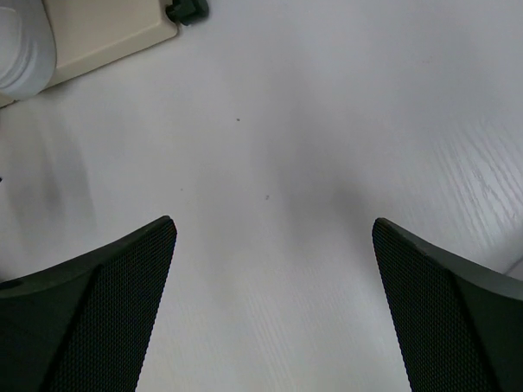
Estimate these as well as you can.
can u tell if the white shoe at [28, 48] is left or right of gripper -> left
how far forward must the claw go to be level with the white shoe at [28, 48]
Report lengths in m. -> approximately 0.213 m
